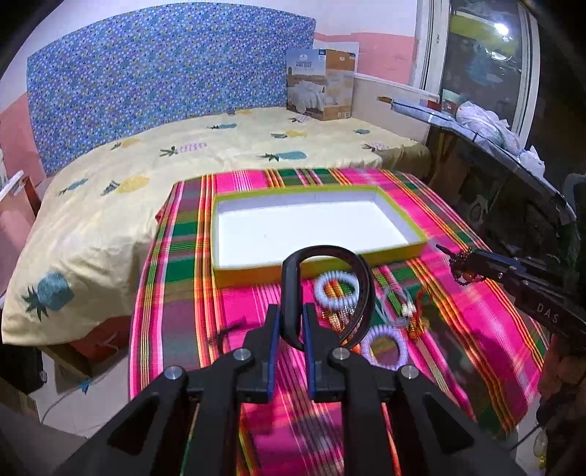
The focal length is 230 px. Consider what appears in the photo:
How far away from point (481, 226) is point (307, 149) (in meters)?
1.168

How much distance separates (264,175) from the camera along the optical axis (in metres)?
0.431

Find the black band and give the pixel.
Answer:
[360,271]

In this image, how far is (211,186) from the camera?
15.42 inches

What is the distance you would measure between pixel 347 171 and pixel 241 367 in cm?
49.1

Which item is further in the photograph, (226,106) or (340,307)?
(226,106)

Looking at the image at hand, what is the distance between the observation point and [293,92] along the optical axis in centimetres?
132.5

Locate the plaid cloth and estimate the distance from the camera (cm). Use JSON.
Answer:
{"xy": [175, 278], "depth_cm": 23.5}

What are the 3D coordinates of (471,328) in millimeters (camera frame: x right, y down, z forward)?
(231, 97, 205)

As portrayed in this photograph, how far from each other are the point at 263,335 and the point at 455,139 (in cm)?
119.3

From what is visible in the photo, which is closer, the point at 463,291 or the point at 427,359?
the point at 427,359

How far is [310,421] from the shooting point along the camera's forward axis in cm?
14.4

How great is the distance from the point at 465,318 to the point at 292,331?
251 mm

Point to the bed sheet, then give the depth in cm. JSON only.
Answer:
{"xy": [110, 205], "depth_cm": 45.3}

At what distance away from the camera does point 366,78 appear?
1133mm

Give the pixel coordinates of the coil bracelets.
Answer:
[337, 290]

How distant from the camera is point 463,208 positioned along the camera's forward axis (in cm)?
109.6

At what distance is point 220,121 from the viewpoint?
1108mm

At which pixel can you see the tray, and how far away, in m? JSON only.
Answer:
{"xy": [257, 272], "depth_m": 0.225}

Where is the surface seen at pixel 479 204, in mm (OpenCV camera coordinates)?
(1167, -294, 999)

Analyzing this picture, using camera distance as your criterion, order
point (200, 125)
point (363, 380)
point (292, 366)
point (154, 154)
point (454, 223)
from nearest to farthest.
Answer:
1. point (363, 380)
2. point (292, 366)
3. point (454, 223)
4. point (154, 154)
5. point (200, 125)

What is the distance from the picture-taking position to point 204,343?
18.6 cm
